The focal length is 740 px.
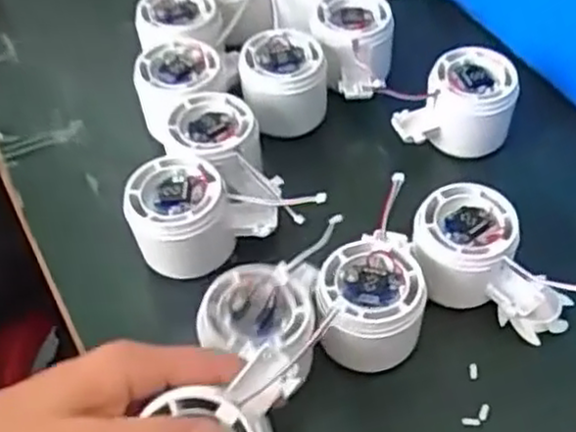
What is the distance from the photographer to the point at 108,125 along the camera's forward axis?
0.543 meters

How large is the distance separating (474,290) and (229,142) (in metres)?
0.170

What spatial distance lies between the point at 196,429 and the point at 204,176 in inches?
6.94

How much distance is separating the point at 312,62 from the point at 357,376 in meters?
0.216

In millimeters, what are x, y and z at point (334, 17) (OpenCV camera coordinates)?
(34, -137, 531)

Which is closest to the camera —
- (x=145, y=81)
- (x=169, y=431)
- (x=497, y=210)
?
(x=169, y=431)

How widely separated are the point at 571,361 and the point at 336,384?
13.4 centimetres

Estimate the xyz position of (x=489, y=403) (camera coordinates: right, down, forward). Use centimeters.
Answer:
(11.1, 10.3, 38.8)

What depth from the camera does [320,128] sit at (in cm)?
52.9

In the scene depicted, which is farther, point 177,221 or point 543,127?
point 543,127

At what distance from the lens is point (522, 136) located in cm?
51.7

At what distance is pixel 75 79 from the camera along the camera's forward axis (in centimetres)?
59.1

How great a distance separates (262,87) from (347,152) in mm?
75

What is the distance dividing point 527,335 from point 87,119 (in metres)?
0.344

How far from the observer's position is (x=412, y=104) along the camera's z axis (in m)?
0.494

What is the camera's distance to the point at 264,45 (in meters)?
0.511

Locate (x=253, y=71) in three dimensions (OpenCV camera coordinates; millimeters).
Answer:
(-21, -92, 495)

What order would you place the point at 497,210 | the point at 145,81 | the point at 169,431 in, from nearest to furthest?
the point at 169,431, the point at 497,210, the point at 145,81

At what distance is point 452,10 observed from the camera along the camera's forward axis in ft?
1.945

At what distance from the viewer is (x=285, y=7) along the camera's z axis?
54.0 cm

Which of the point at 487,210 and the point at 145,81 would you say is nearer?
the point at 487,210

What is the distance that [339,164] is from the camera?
1.707ft
